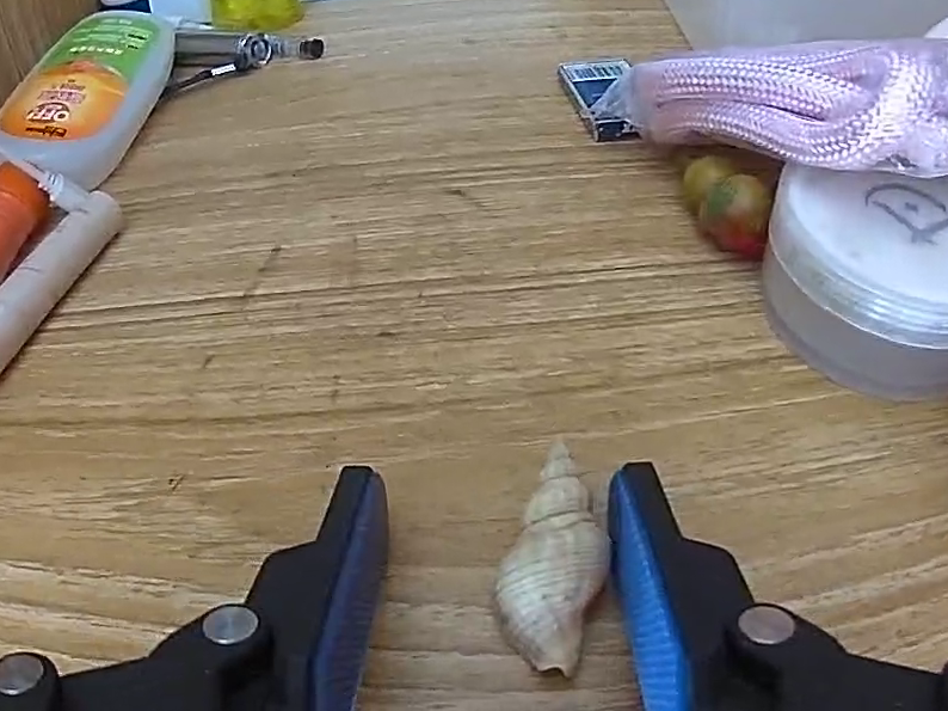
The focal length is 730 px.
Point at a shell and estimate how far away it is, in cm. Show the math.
Location: (551, 571)
Edges: (515, 545), (607, 575)
Span in pixels = √((607 - 515)² + (575 - 545)²) = 97 px
Physical span ≈ 1.6 cm
Depth = focal length × physical span / span in pixels = 730 × 1.6 / 97 = 12.0 cm
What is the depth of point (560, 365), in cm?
15.8
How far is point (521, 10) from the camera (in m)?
0.325
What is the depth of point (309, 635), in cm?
7.8
